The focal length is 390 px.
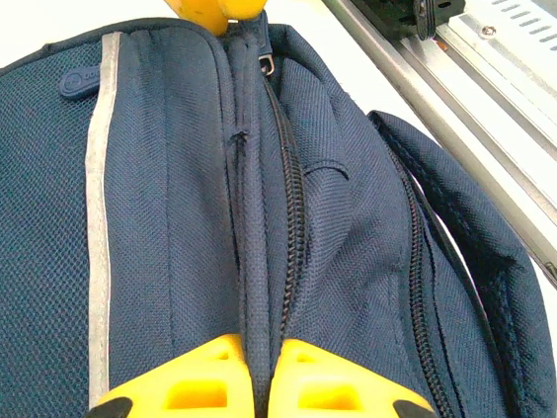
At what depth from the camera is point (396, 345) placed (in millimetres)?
122

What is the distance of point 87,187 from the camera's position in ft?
0.414

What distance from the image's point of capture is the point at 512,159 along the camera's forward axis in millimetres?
252

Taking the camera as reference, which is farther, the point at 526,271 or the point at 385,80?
the point at 385,80

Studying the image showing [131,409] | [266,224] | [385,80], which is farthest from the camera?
[385,80]

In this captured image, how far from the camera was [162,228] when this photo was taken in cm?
12.2

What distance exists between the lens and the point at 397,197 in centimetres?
13.7

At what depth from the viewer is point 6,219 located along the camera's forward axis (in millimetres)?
132

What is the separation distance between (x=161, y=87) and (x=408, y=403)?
0.128 m

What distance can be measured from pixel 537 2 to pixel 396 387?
1.247 feet

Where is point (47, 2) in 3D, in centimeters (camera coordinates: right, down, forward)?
(-25.6, -22.9, 41.9)

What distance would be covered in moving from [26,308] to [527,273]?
0.171m

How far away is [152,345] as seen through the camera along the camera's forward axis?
109mm

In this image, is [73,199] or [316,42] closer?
[73,199]

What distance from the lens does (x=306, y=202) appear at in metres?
0.106

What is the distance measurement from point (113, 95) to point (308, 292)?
0.335ft

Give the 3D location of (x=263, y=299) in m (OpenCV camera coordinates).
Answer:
(-0.003, 0.019, 0.082)
